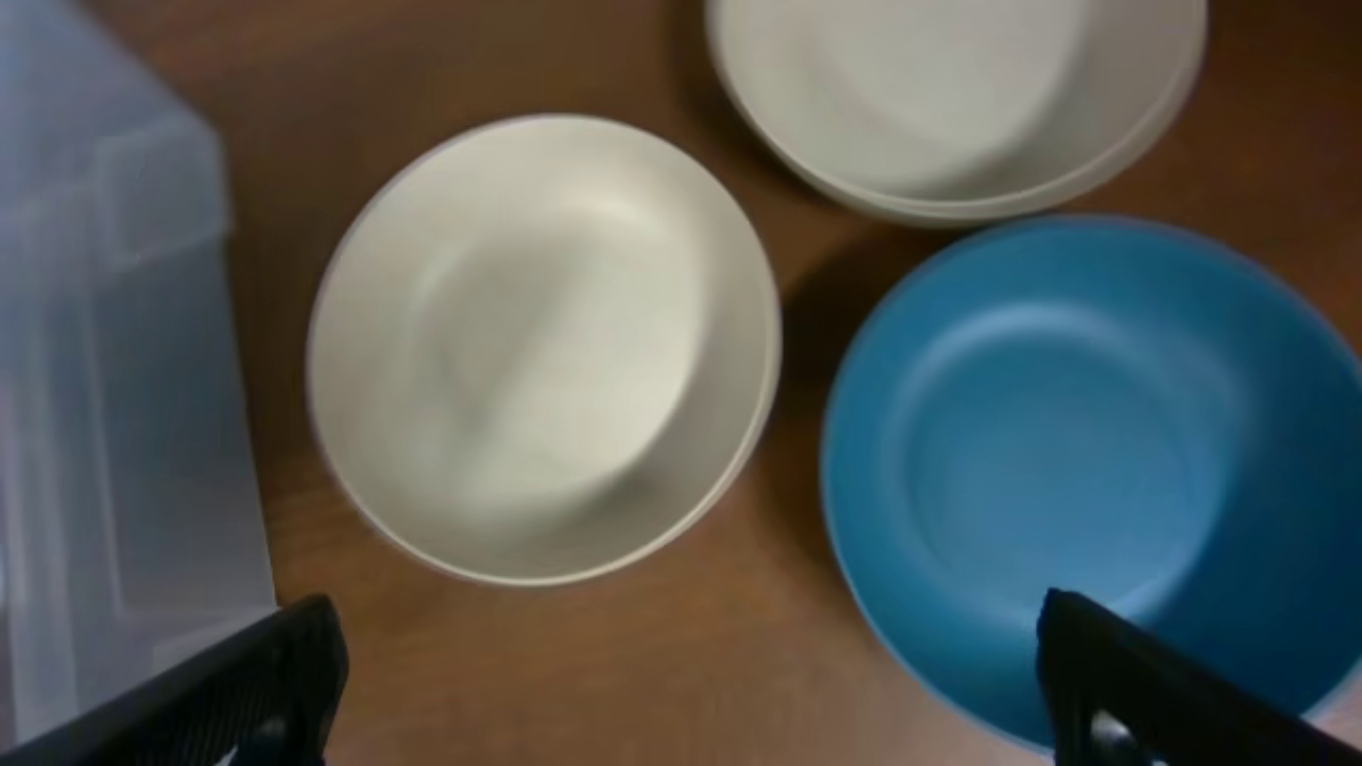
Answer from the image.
400 mm: is the bowl near column 545, row 339 wider than that? Yes or no?
Answer: no
Give me the range from the camera to the bowl near column 545, row 339. Report lengths in millimeters.
Answer: 340 mm
